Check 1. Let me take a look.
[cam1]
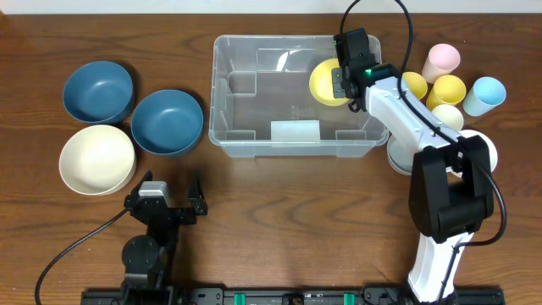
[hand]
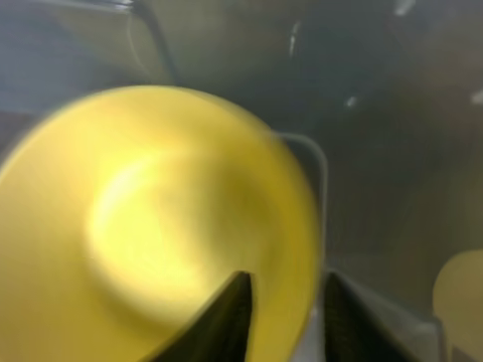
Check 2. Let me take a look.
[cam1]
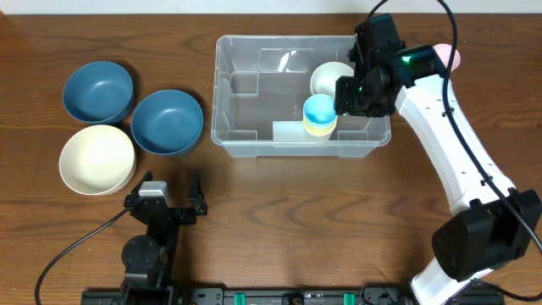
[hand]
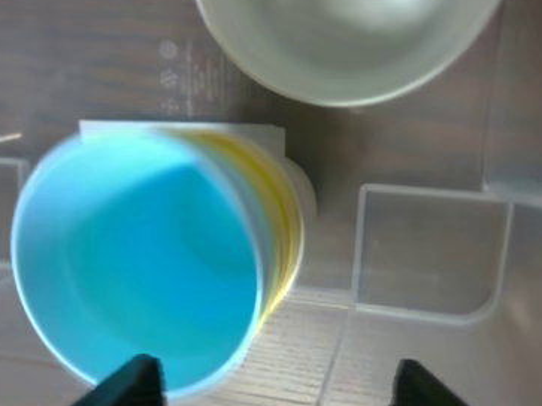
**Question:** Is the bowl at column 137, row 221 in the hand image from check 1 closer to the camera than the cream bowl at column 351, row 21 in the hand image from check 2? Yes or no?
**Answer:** Yes

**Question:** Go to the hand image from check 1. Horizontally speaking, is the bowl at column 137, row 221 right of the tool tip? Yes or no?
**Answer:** No

